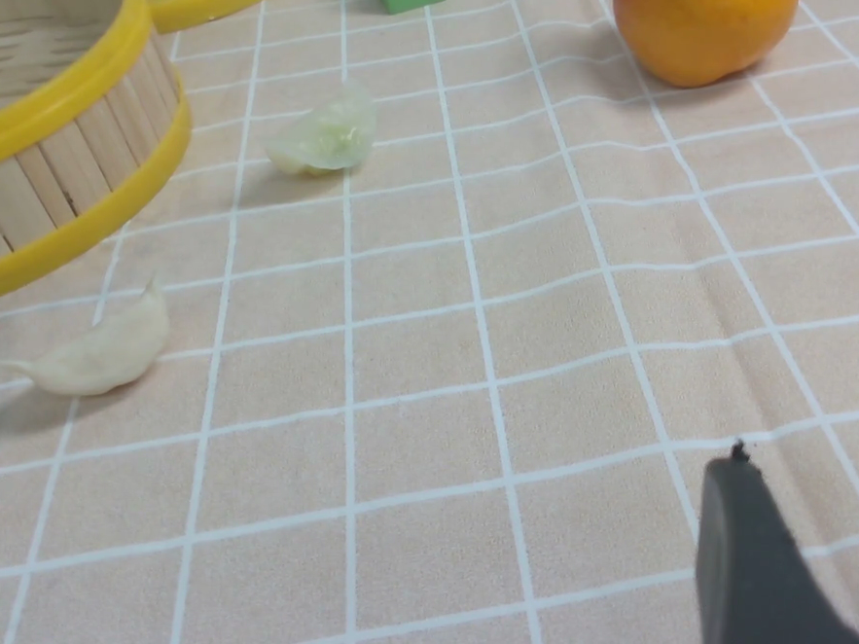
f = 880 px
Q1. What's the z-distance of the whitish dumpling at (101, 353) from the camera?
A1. 30.1 centimeters

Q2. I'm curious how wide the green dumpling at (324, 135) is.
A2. 3.3 centimeters

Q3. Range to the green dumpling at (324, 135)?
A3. 39.4 centimeters

